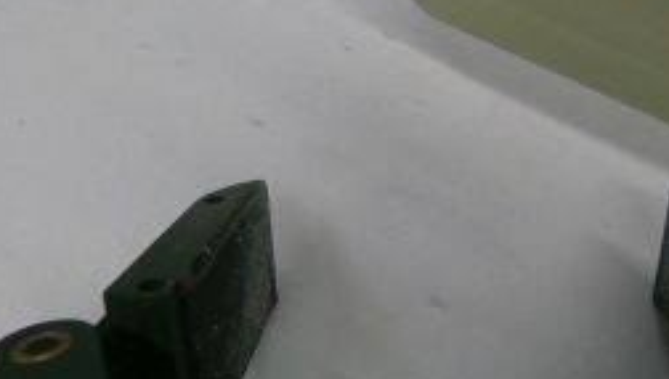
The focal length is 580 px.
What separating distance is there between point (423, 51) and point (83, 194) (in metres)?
0.077

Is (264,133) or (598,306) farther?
(264,133)

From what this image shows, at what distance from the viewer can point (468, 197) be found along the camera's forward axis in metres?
0.111

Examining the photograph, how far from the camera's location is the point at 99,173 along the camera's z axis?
124mm

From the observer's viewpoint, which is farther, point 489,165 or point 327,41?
point 327,41

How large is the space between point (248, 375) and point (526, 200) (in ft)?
0.198

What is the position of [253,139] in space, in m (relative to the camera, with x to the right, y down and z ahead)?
(-0.016, -0.010, 0.124)

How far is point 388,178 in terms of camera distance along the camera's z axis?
11.5cm

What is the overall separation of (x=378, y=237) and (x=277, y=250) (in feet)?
0.062

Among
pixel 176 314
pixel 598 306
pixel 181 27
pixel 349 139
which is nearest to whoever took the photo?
pixel 176 314

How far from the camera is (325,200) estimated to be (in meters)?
0.114

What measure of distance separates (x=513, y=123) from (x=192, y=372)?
3.22 inches

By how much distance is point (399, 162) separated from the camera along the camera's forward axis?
11.7 centimetres

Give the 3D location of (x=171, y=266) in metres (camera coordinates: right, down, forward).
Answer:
(-0.018, 0.009, 0.068)

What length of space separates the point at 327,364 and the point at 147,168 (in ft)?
0.182

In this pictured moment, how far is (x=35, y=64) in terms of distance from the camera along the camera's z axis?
140 millimetres

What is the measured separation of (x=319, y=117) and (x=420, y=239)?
0.035m

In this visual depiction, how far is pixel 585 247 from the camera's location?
0.336 ft

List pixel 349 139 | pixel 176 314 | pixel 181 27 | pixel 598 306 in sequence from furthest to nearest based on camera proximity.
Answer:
pixel 181 27, pixel 349 139, pixel 598 306, pixel 176 314

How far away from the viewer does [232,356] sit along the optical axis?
0.076 m

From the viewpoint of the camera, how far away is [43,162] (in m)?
0.126

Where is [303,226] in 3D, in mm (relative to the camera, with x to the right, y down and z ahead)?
(-5, 7, 112)

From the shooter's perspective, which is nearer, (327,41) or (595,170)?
(595,170)
